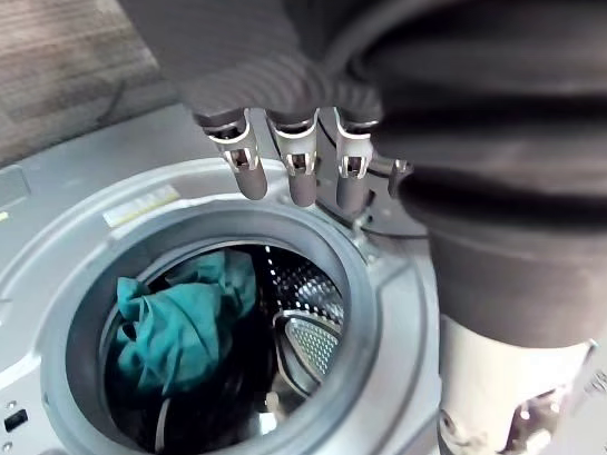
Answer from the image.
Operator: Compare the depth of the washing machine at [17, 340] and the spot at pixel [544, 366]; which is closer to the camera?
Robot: The spot at pixel [544, 366] is nearer.
